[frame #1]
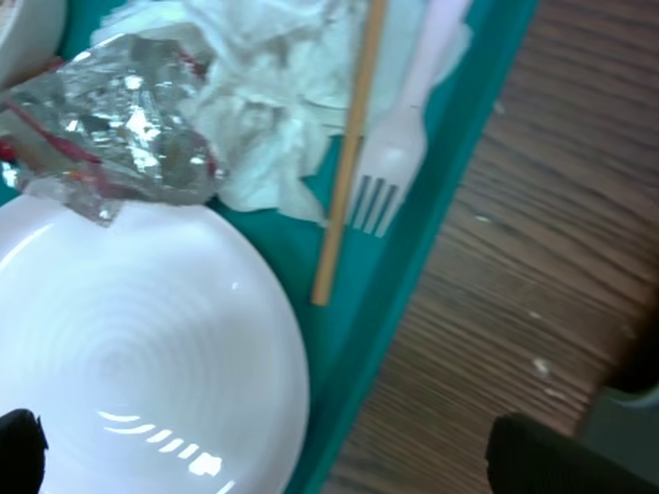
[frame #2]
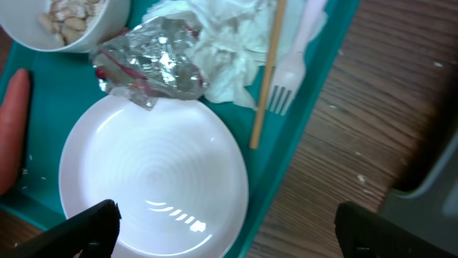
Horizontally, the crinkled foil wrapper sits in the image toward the left.
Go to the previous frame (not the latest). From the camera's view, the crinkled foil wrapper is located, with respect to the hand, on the left.
